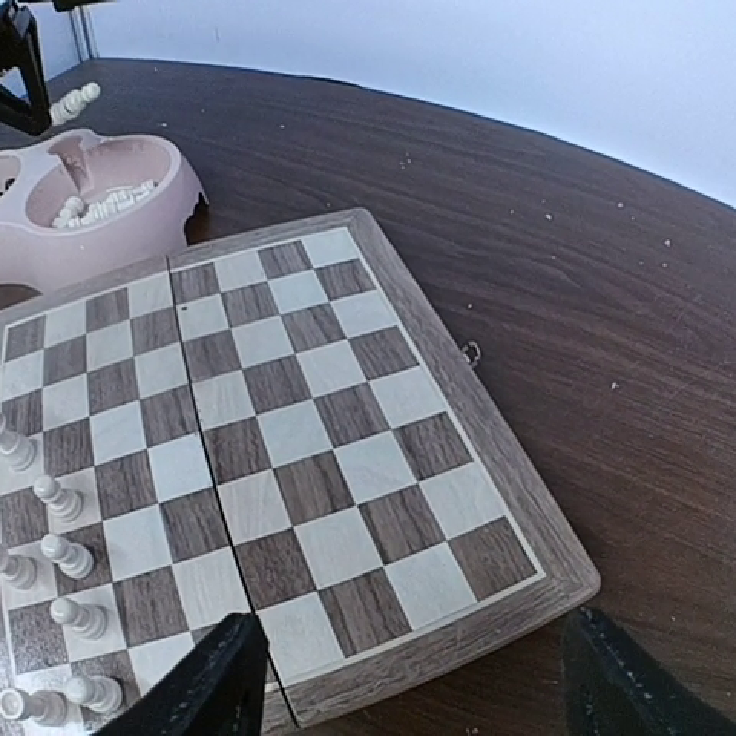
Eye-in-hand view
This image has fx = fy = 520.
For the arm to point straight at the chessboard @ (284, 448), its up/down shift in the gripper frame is 4.5 cm down.
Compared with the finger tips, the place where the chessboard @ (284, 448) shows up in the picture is higher.
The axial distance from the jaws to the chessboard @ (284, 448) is 14.0 cm.
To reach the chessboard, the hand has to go left.
